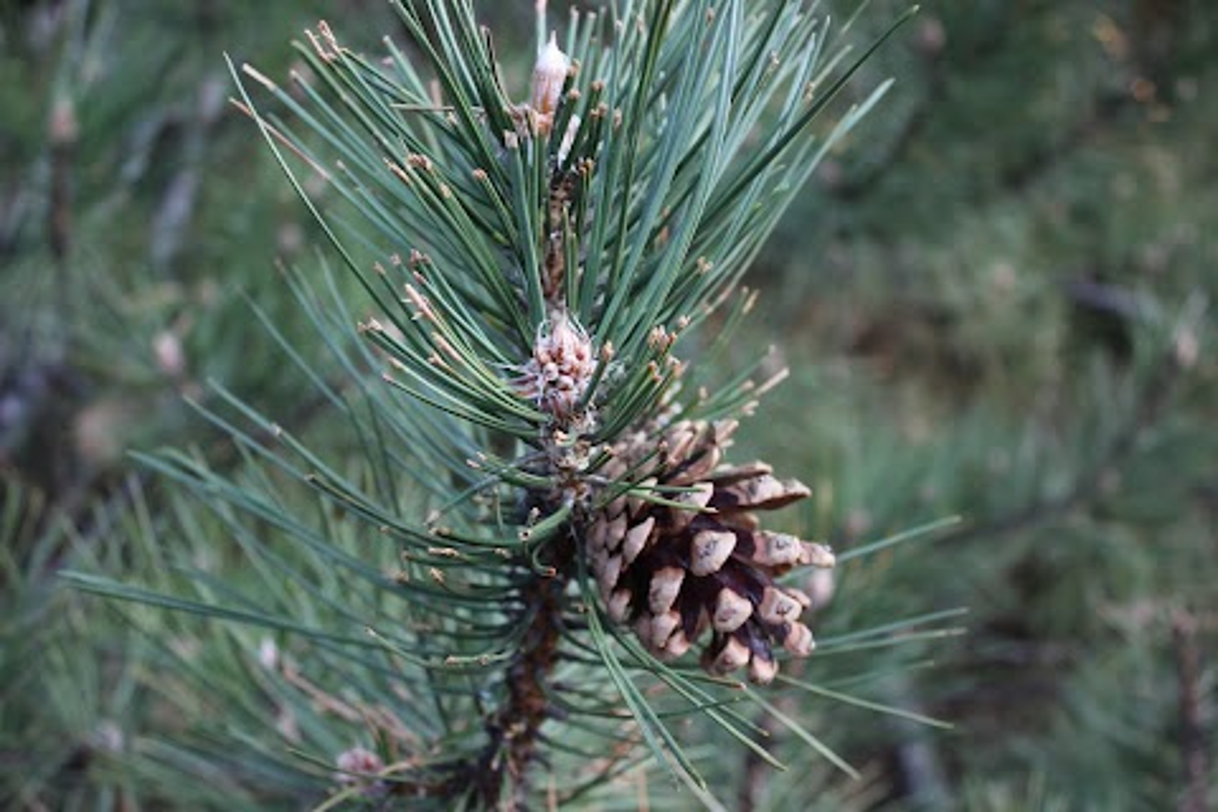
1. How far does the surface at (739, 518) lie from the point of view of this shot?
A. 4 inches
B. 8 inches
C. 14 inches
C
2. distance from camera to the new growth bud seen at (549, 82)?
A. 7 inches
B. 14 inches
B
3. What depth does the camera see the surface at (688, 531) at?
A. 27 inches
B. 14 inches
B
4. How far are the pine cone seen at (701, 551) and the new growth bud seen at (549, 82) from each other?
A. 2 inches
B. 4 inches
B
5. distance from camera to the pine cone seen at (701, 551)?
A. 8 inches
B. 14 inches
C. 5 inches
B
